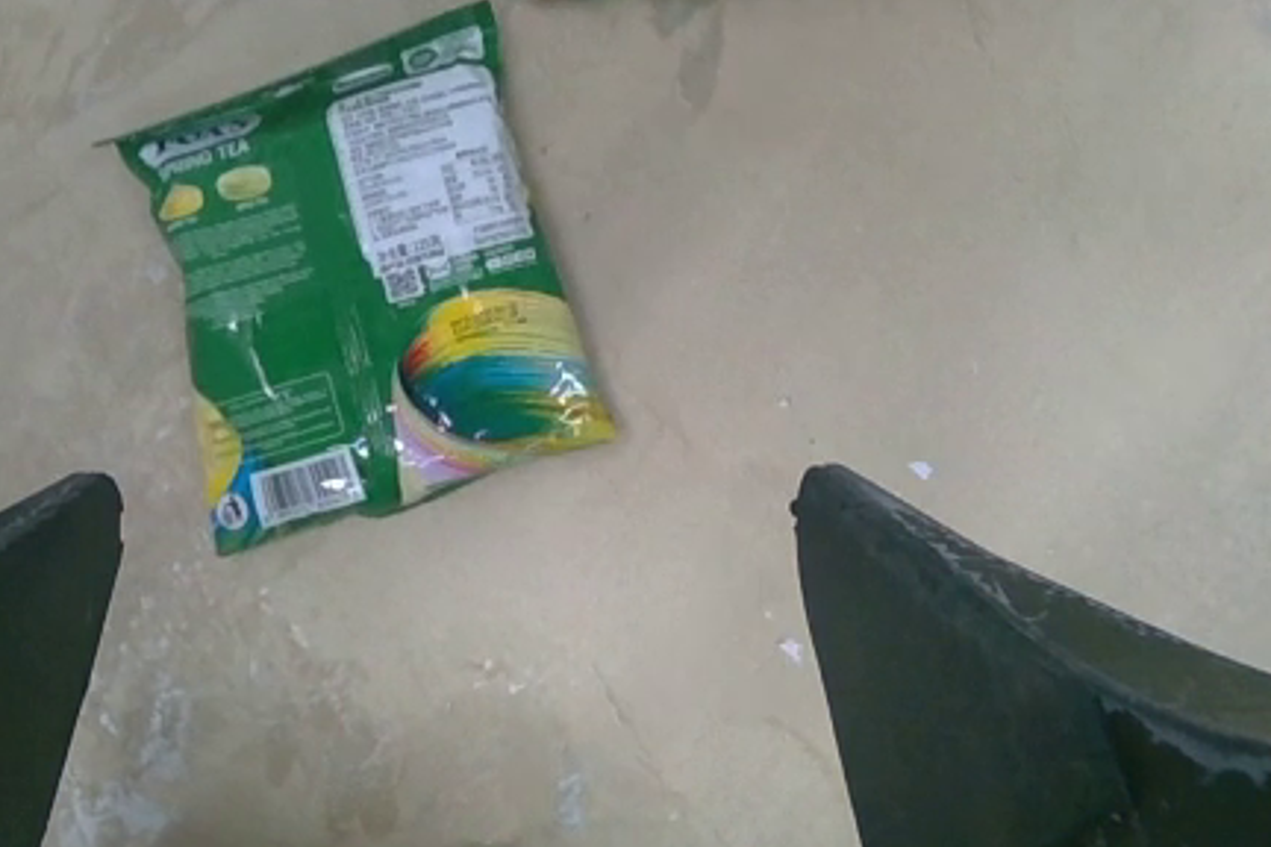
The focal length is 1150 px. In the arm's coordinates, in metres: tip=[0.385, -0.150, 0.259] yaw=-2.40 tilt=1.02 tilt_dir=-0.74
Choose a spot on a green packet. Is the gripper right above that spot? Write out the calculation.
Green packet: pixel (389, 357)
Going straight down, the gripper lands at: (585, 504)
Offset right in the image ≈ -0.059 m
Offset up in the image ≈ 0.046 m
Image right, in the arm's axes = (cos(yaw), sin(yaw)) = (cos(-2.40), sin(-2.40)) = (-0.737, -0.675)
Image up, in the arm's axes = (-sin(yaw), cos(yaw)) = (0.675, -0.737)
Move = offset right · image right + offset up · image up = -0.059 · (-0.737, -0.675) + 0.046 · (0.675, -0.737) = (0.075, 0.006) m
Goal = tip + move = (0.385, -0.150) + (0.075, 0.006) = (0.460, -0.144) m
Length of the move = √(0.075² + 0.006²) = 0.075 m
Lined up (within 0.02 m)? 0.075 ≥ 0.02, so no
